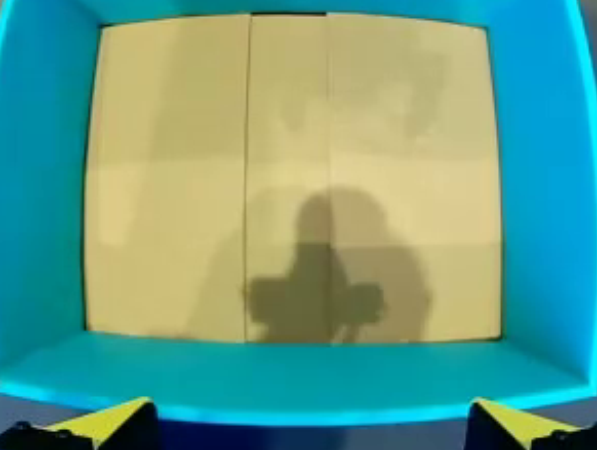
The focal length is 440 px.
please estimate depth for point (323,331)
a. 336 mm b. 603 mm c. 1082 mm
a.
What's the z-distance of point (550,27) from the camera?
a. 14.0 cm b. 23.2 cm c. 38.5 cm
b.
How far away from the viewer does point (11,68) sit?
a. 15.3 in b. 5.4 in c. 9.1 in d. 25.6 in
c.
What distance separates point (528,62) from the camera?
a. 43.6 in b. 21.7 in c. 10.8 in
c.
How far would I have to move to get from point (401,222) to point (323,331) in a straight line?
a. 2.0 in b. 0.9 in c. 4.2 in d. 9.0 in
c.
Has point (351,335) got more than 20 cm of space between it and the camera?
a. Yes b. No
a.
